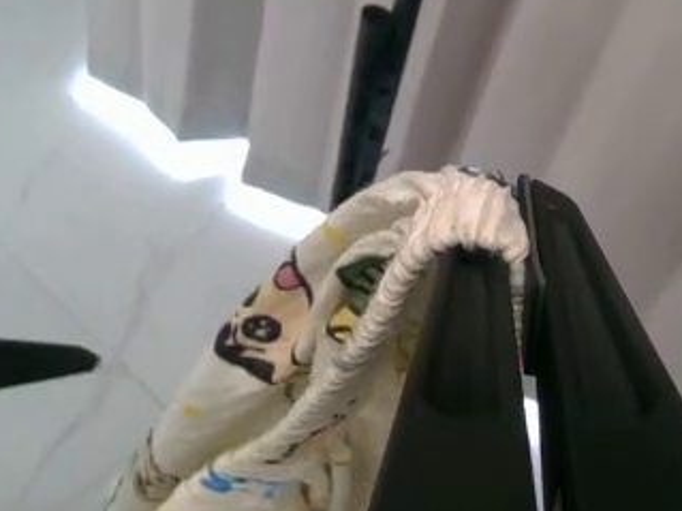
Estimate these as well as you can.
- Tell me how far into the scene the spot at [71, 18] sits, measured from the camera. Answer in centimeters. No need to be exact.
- It's roughly 159 cm from the lens.
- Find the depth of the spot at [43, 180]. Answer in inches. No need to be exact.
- Roughly 52 in from the viewpoint.
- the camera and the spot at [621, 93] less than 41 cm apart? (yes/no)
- no
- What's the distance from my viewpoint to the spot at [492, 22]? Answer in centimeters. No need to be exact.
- Looks like 96 cm.
